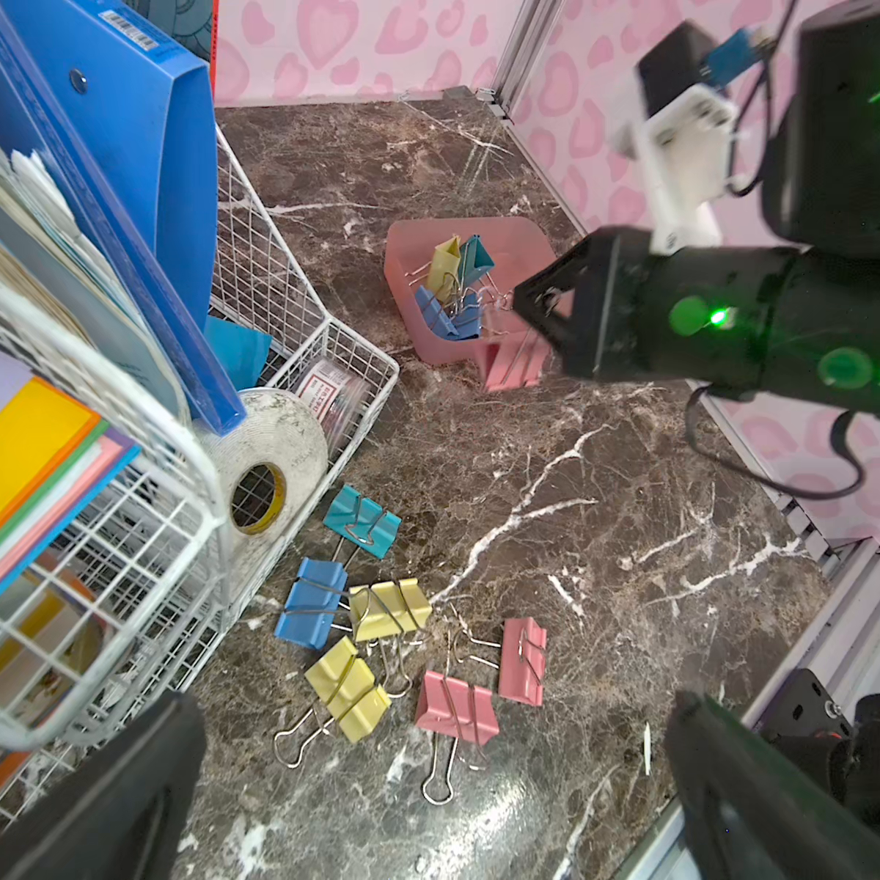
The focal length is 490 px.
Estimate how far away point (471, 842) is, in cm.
31.0
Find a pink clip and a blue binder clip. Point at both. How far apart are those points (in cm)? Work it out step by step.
Pink clip: at (526, 636), depth ≈ 35.6 cm
Blue binder clip: at (374, 526), depth ≈ 34.2 cm
Gap in the image plane ≈ 13.3 cm
Depth gap = 35.6 - 34.2 = 1.4 cm
Straight-line distance = √(gap in the image plane² + depth gap²) = √(13.3² + 1.4²) = 13.4 cm
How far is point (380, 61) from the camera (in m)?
0.580
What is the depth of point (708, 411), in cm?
56.4
